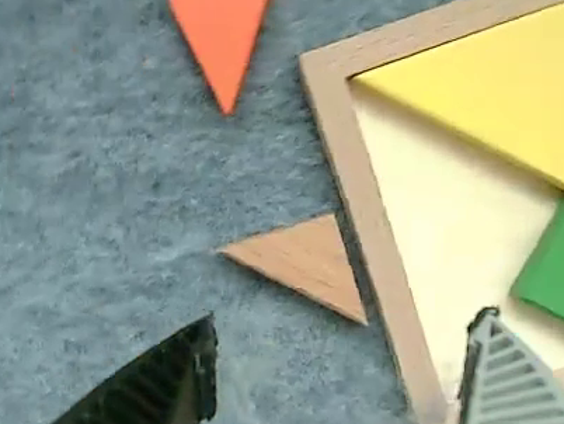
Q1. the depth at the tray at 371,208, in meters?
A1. 0.180 meters

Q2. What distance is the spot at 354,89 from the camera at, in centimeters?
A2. 18.1 centimeters

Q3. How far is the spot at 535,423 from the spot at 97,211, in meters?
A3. 0.134 meters

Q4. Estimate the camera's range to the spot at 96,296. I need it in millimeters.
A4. 188 millimeters

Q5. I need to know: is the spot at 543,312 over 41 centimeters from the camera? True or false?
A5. false

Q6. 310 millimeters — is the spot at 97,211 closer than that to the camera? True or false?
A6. true

